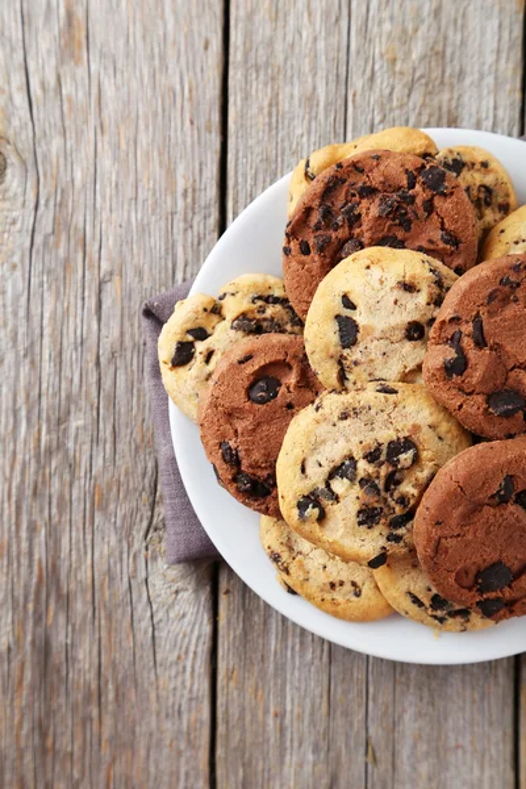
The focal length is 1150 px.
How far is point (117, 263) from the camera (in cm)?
51.1
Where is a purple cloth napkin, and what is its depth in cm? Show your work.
Location: (171, 480)
Endpoints: (155, 296), (184, 559)
Apparent size = sqrt((184 - 155)^2 + (559 - 296)^2) = 265 px
True size: about 11.4 cm
Distance = focal length * true size / apparent size = 1150 * 11.4 / 265 = 49.5 cm
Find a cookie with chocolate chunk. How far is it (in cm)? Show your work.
Location: (376, 218)
Endpoints: (284, 242), (466, 195)
Apparent size = sqrt((466 - 284)^2 + (242 - 195)^2) = 188 px
True size: about 6.6 cm
Distance = focal length * true size / apparent size = 1150 * 6.6 / 188 = 40.4 cm
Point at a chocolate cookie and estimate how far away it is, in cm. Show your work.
Location: (363, 467)
Endpoints: (303, 535), (428, 392)
Apparent size = sqrt((428 - 303)^2 + (535 - 392)^2) = 190 px
True size: about 6.4 cm
Distance = focal length * true size / apparent size = 1150 * 6.4 / 190 = 38.7 cm
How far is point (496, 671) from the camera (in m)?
0.498
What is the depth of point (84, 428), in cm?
51.4
